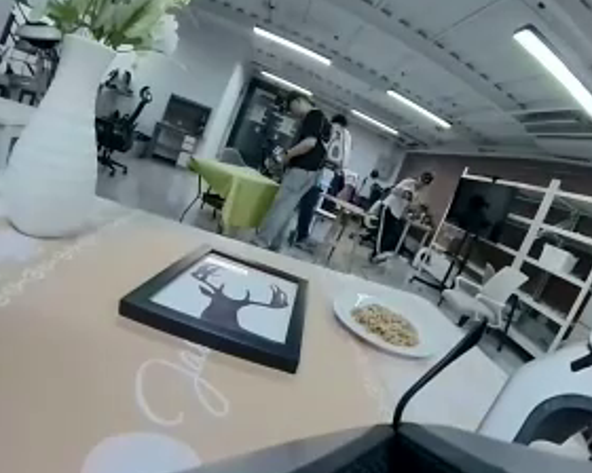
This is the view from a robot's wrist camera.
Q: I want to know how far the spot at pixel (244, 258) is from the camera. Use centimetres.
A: 45.9 cm, roughly.
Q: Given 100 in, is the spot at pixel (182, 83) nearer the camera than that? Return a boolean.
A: False
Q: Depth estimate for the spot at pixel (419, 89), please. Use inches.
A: Its depth is about 176.4 in.
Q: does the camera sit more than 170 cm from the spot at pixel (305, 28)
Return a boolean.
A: True
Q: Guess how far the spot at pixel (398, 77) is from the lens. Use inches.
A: Its depth is about 175.1 in.
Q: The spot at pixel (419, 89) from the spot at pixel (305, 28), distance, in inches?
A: Approximately 76.3 in.
